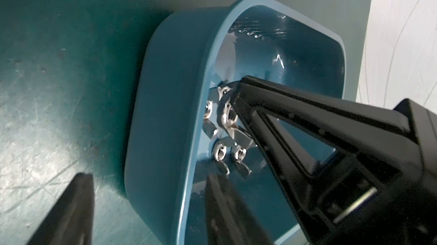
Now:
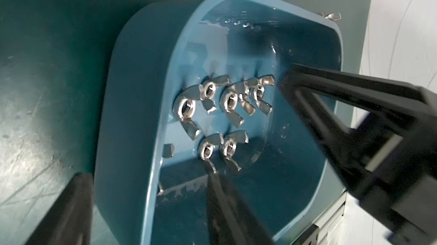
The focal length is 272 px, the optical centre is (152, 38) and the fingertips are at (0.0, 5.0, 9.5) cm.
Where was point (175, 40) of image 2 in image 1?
[211, 42]
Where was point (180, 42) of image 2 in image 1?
[214, 44]
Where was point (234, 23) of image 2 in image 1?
[247, 33]
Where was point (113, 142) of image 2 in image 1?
[145, 135]
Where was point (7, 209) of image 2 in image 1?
[50, 189]
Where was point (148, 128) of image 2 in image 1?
[184, 123]
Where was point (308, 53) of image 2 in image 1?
[312, 64]
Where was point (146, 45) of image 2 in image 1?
[183, 42]
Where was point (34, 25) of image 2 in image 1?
[83, 22]
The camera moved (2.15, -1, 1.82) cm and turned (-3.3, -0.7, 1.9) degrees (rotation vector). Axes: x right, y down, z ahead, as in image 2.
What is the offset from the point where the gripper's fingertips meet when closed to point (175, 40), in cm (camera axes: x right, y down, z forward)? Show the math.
Match in image 1: (211, 42)
Lens distortion: small
Without the rotation = (211, 42) rotated by (3.3, 0.7, -1.9) degrees = (214, 24)
Shift in x = 214 - 175 = 39 px
Pixels from centre = 214 - 152 = 62 px
Depth = (focal length × move right - pixels from centre × move ahead) / shift = (272 × 2.15 - 62 × 1.82) / 39 = (584.8 - 112.84) / 39 = 471.96 / 39 = 12.1 cm
Right of the camera = (x - centre x) × depth / focal length = (175 - 152) × 12.1 / 272 = 1.0 cm
Down from the camera = (y - centre y) × depth / focal length = (40 - 38) × 12.1 / 272 = 0.1 cm
Offset = (right, down, depth) - fingertips = (1.0, 0.1, 12.1) - (0.0, 5.0, 9.5) = (1.0, -4.9, 2.6) cm
Would closing now pinch that exact spot? no
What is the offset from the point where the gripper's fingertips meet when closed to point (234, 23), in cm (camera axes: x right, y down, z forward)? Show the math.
Match in image 1: (247, 33)
Lens distortion: small
Without the rotation = (247, 33) rotated by (3.3, 0.7, -1.9) degrees = (251, 14)
Shift in x = 251 - 234 = 17 px
Pixels from centre = 251 - 152 = 99 px
Depth = (focal length × move right - pixels from centre × move ahead) / shift = (272 × 2.15 - 99 × 1.82) / 17 = (584.8 - 180.18) / 17 = 404.62 / 17 = 23.8 cm
Right of the camera = (x - centre x) × depth / focal length = (234 - 152) × 23.8 / 272 = 7.2 cm
Down from the camera = (y - centre y) × depth / focal length = (23 - 38) × 23.8 / 272 = -1.3 cm
Offset = (right, down, depth) - fingertips = (7.2, -1.3, 23.8) - (0.0, 5.0, 9.5) = (7.2, -6.3, 14.3) cm
Would closing now pinch that exact spot? no
